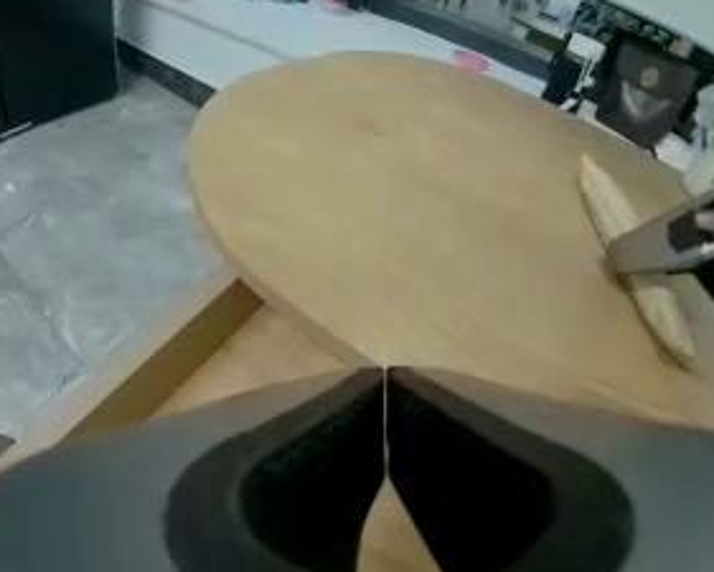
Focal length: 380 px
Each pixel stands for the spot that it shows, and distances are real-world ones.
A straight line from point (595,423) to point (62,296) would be 78.0 centimeters long.
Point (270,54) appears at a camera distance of 81.2 centimeters.
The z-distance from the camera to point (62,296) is 60.9 centimeters.
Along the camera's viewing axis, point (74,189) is 75.6 centimeters out.
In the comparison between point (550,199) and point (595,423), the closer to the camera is point (595,423).
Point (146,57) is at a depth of 105.3 centimeters.
